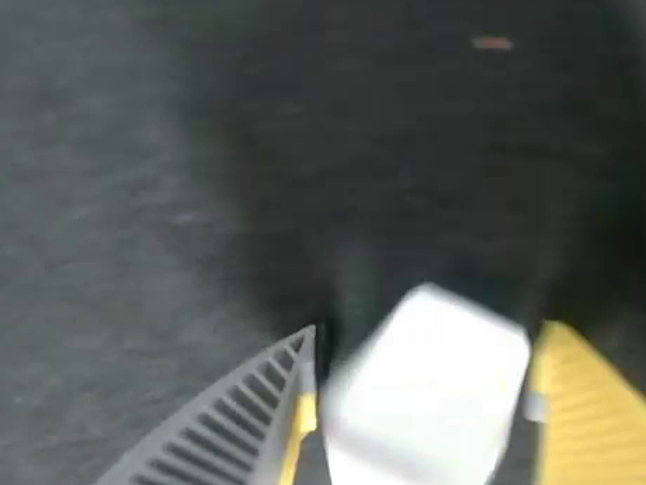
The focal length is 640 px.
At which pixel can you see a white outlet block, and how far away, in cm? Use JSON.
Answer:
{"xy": [420, 440], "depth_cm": 11.1}

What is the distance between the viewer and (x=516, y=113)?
9.9 centimetres

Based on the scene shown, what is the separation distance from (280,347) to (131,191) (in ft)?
0.12

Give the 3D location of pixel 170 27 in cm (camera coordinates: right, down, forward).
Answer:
(-2.1, -3.0, 9.1)

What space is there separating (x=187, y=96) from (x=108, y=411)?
0.214ft

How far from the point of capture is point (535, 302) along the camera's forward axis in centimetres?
11.5

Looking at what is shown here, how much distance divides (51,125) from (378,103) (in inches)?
1.93

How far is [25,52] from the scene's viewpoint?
0.09 metres

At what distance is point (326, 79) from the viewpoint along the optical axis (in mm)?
96

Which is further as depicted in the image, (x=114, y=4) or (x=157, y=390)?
(x=157, y=390)

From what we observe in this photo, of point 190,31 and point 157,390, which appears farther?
point 157,390

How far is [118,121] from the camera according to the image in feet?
0.32

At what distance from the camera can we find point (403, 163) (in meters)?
0.10

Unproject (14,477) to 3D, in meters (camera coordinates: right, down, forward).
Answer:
(-0.063, 0.048, 0.134)

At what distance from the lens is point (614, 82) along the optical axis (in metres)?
0.10

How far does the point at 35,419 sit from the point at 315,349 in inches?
2.24

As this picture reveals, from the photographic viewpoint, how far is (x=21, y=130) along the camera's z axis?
98mm

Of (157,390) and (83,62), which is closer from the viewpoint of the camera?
(83,62)
